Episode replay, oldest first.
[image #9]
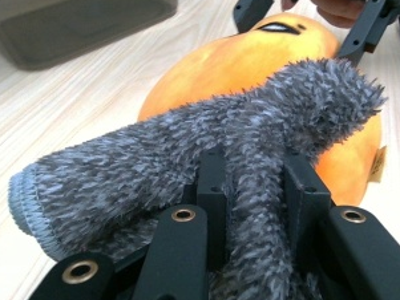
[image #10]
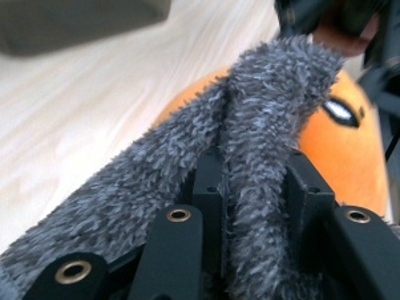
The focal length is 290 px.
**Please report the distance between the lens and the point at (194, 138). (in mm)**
92 mm

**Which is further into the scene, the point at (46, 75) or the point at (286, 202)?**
the point at (46, 75)

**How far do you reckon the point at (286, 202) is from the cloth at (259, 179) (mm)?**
11 mm

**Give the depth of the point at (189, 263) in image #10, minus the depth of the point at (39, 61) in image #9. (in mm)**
-231 mm

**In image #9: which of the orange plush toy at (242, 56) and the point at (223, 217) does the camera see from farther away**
the orange plush toy at (242, 56)

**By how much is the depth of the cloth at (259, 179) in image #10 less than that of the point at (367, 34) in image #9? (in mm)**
63 mm

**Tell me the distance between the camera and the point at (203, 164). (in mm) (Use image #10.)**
86 mm

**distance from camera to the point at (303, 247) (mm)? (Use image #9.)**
72 mm

